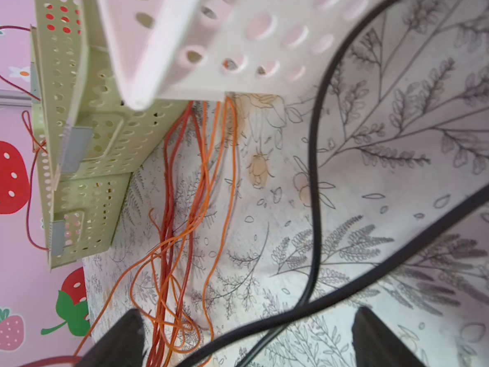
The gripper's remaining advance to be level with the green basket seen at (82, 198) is 0.217 m.
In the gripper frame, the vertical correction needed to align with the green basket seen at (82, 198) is 0.091 m down.
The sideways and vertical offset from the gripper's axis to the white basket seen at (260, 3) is 0.004 m to the right and 0.090 m up.
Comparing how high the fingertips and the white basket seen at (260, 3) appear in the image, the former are lower.
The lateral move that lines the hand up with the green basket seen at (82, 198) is 0.194 m to the left.
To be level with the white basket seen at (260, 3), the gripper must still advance 0.019 m.
